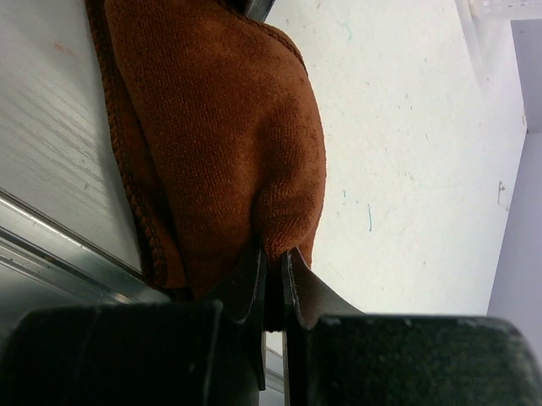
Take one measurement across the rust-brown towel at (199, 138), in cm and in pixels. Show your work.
Actual size ≈ 8.8 cm
Endpoints: (114, 154), (318, 116)
Size in the image = √((318 - 114)² + (154 - 116)²) = 208 px
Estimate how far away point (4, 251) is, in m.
0.117
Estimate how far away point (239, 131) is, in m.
0.128
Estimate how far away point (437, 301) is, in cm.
41.8
